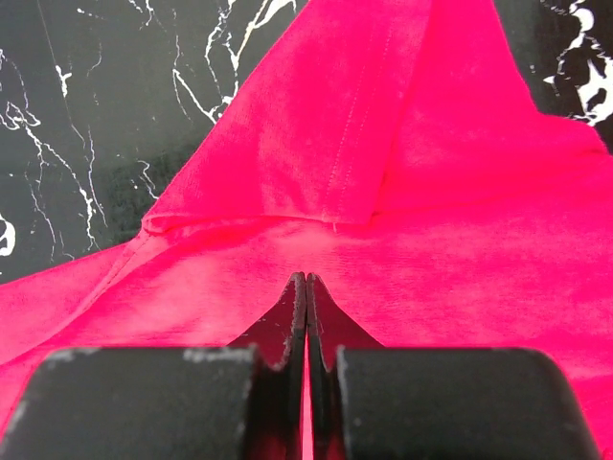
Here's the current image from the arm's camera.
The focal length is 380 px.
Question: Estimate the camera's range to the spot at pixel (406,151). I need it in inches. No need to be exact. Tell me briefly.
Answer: Roughly 7 inches from the viewpoint.

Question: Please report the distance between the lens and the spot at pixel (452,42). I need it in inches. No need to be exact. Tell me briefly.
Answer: Close to 7 inches.

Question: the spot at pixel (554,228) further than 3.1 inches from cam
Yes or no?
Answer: yes

